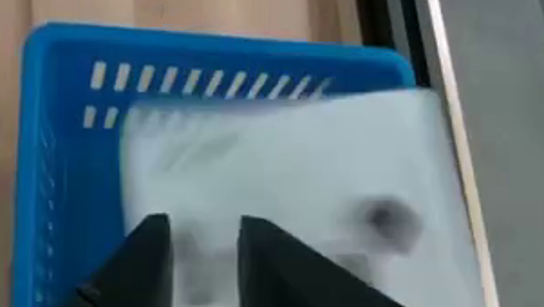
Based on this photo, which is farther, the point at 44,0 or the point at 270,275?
the point at 44,0

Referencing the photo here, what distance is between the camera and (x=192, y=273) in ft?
0.54

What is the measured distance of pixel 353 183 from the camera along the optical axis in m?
0.18

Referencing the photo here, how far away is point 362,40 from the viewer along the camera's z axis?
0.848ft

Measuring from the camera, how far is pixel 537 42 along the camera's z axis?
1470 mm

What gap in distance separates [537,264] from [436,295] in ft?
4.04

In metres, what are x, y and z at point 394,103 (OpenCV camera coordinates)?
(0.036, -0.015, 0.188)

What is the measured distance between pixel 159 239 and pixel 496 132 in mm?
1348

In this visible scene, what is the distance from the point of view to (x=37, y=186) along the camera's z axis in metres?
0.14

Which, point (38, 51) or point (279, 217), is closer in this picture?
point (38, 51)

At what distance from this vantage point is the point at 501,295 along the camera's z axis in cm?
124.4

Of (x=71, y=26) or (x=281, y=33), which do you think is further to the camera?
(x=281, y=33)

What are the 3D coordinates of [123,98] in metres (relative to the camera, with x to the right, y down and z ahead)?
(-0.045, -0.017, 0.175)

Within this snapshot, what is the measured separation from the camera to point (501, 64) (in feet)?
4.62

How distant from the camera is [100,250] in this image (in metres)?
0.19

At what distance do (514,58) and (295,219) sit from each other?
1.37m

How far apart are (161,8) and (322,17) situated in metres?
0.07
